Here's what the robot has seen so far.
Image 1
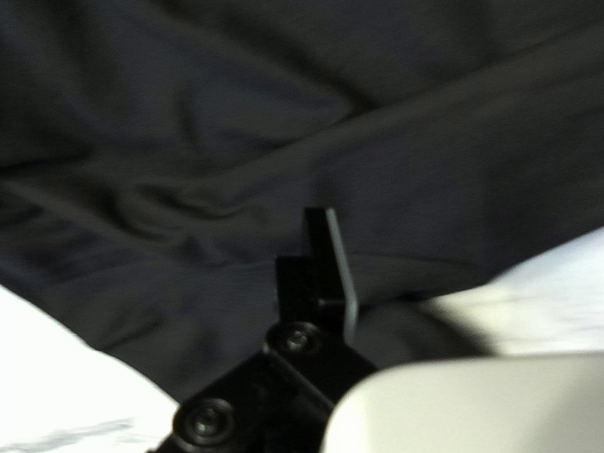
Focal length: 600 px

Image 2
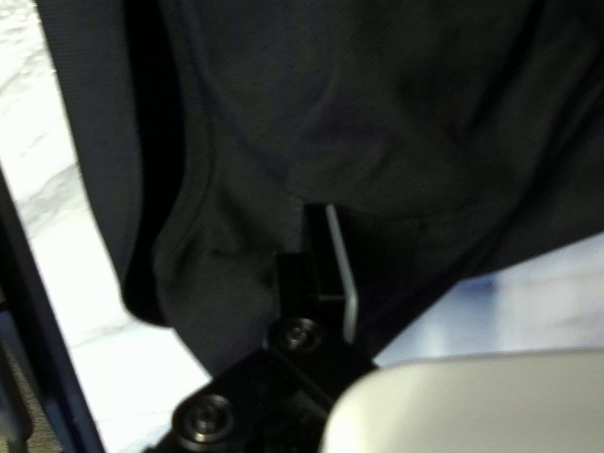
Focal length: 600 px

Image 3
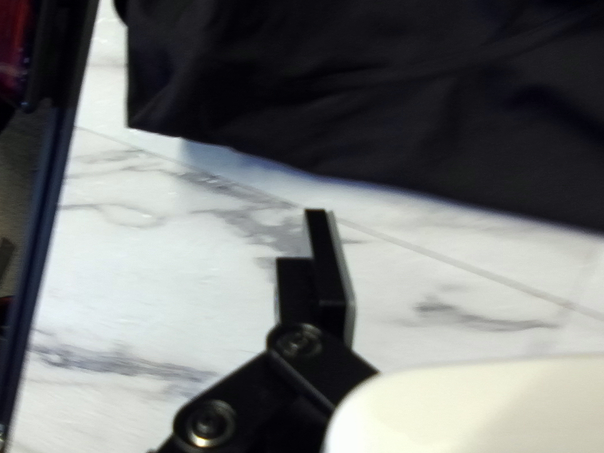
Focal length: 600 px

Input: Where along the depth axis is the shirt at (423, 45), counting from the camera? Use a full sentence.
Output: The camera is separated from the shirt at (423, 45) by 0.302 meters.
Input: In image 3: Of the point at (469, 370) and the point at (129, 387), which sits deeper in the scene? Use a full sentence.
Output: Of the pair the point at (469, 370) and the point at (129, 387), the one farther out is the point at (129, 387).
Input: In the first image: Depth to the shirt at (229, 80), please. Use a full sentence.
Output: The shirt at (229, 80) is at a depth of 0.244 meters.
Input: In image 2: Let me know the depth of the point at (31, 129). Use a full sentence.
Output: The distance from the camera to the point at (31, 129) is 0.218 meters.
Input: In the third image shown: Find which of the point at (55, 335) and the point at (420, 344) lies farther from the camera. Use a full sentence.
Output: Comparing the point at (55, 335) with the point at (420, 344), the object at greater depth is the point at (55, 335).
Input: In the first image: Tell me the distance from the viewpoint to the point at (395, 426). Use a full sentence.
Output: The point at (395, 426) sits 0.074 meters from the camera.
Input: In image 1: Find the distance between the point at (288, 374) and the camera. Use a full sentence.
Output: From the lens, the point at (288, 374) is about 0.101 meters away.
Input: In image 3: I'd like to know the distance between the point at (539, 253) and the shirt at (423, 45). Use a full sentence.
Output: The segment joining the point at (539, 253) and the shirt at (423, 45) has a length of 0.120 meters.
